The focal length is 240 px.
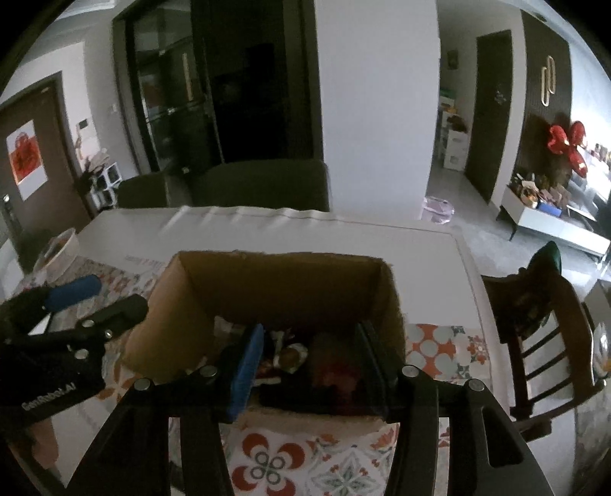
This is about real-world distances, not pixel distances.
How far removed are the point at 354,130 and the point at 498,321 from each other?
1064 mm

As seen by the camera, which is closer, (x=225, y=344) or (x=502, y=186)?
(x=225, y=344)

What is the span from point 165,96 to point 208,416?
1927mm

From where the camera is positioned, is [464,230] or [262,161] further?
[464,230]

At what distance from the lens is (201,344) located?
0.929 feet

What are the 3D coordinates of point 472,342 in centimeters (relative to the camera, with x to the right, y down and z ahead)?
(25.0, 12.1, 28.3)

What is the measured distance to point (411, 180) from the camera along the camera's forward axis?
3.864ft

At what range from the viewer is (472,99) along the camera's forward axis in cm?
197.1

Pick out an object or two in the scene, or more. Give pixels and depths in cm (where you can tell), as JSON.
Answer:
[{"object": "wooden chair", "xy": [542, 328]}, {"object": "foil cup", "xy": [292, 355], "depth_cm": 27.5}, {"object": "open cardboard box", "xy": [275, 290], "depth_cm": 25.6}, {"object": "bowl", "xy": [57, 248]}]

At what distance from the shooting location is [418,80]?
78.7cm

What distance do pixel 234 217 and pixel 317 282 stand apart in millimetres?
417

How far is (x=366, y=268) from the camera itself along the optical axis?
221 mm

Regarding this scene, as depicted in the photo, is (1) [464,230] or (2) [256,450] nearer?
(2) [256,450]

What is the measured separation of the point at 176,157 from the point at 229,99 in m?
0.665

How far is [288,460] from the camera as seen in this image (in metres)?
0.197

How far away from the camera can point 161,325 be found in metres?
0.206

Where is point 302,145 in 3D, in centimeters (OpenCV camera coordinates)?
(-3.9, -70.0, 128.7)

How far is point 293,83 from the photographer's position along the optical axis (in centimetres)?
103.1
